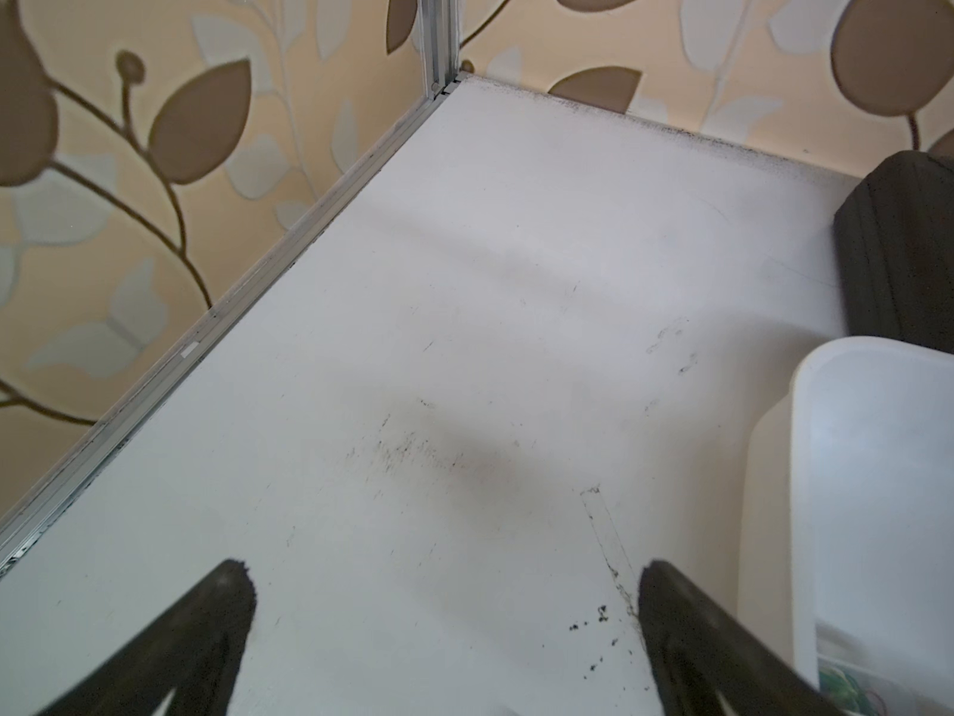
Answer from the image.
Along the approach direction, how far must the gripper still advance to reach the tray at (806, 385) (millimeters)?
approx. 109mm
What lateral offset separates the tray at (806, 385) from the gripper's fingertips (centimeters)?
right by 17.9cm
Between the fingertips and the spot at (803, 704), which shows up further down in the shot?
the spot at (803, 704)
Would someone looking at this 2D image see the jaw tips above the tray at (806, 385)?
no
